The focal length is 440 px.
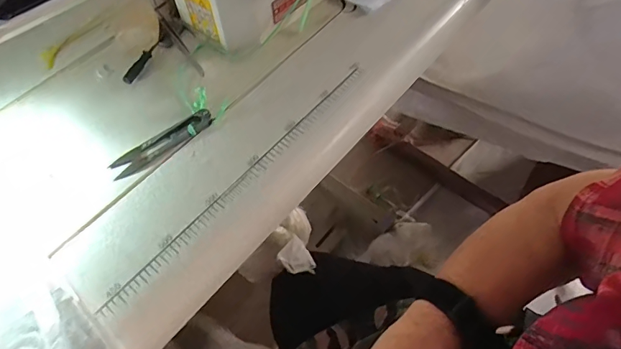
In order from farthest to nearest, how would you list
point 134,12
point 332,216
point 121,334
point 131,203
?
point 332,216, point 134,12, point 131,203, point 121,334

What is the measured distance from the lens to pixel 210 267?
34.5cm

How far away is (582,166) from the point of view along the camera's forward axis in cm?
56.0

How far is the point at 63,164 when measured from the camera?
0.38 metres

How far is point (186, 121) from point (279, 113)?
0.282 ft

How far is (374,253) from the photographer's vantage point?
934 millimetres

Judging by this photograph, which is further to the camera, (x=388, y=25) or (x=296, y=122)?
(x=388, y=25)

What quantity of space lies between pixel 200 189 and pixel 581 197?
0.29 metres

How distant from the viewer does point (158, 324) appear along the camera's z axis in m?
0.32

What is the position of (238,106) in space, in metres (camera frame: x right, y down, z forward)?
(-0.067, -0.063, 0.407)

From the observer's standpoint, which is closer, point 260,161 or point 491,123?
point 260,161

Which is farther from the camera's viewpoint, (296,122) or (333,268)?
(333,268)

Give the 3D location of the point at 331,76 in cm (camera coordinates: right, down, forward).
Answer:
(2.1, -9.7, 42.9)

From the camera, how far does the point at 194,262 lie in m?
0.34

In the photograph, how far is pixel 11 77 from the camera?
440 mm

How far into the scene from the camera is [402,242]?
3.019 feet

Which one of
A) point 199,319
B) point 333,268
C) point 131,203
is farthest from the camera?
point 199,319

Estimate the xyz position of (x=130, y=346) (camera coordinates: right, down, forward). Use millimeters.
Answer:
(-127, 122, 308)

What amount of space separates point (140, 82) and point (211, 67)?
0.07 meters

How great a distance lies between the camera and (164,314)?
32.6cm

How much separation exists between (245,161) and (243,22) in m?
0.15

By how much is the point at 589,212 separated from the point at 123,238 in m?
0.34

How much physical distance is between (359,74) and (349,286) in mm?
281
